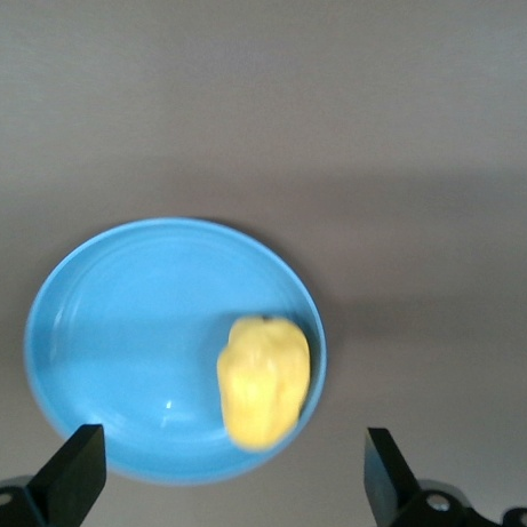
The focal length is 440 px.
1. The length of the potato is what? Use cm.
Roughly 9cm at its longest.
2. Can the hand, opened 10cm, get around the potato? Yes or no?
Yes.
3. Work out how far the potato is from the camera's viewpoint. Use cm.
Its depth is about 28cm.
